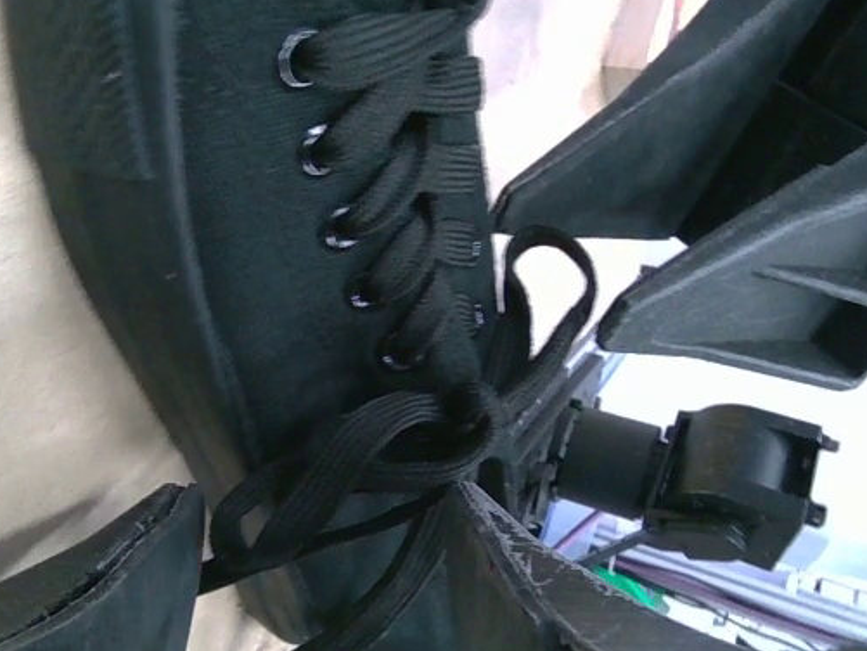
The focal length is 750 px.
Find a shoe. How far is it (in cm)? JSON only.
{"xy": [250, 82], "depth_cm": 10.8}
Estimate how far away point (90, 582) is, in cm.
9.0
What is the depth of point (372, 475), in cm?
14.2
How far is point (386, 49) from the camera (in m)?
0.119
